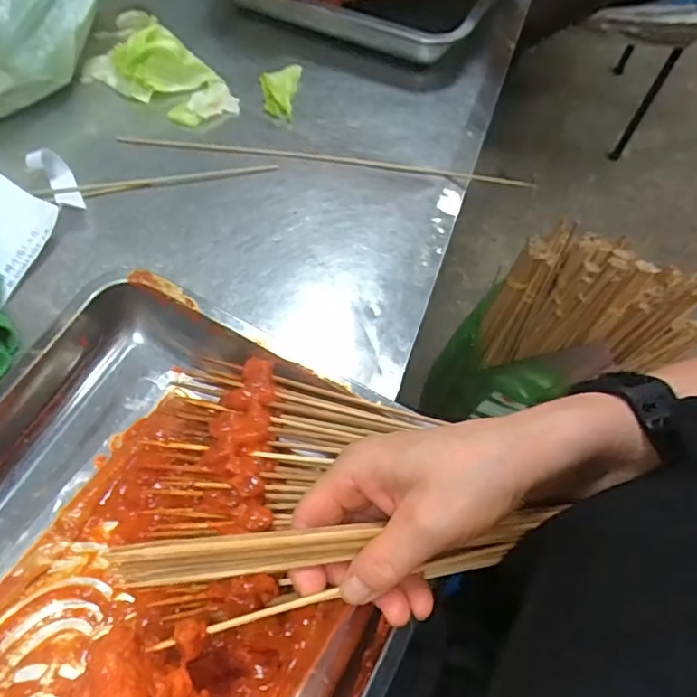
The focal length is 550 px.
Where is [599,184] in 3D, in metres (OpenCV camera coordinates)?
(0.578, -0.380, 1.483)

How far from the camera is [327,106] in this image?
0.595 m

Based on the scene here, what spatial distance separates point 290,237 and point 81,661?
0.358 meters

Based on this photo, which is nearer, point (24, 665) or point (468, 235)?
point (24, 665)

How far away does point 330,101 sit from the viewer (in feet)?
1.967

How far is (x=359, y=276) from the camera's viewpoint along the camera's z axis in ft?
1.542

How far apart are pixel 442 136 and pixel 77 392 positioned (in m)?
0.421

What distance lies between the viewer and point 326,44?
2.143 feet

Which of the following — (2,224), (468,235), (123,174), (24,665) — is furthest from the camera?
(468,235)

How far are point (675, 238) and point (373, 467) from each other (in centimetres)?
137.3

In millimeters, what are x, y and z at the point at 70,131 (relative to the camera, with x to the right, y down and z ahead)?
(-300, -231, 575)

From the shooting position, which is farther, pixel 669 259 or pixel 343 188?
pixel 669 259

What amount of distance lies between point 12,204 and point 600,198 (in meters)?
1.368

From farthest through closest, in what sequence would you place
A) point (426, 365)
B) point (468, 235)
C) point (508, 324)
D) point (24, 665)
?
point (468, 235), point (426, 365), point (508, 324), point (24, 665)

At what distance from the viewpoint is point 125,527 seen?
332mm

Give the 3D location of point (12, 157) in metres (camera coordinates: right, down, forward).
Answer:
(-0.335, -0.189, 0.520)

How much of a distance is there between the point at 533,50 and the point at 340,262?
1.297m

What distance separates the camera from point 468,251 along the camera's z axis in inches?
53.84

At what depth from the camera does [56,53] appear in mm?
526

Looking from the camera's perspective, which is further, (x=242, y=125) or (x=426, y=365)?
(x=426, y=365)

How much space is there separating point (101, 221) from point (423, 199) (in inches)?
11.37

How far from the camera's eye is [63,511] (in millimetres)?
324

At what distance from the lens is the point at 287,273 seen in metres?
0.466
